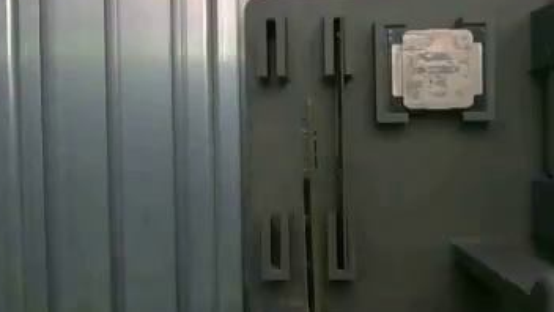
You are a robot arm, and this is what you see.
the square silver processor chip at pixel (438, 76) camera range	33.6 centimetres
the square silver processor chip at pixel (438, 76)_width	4.8 centimetres
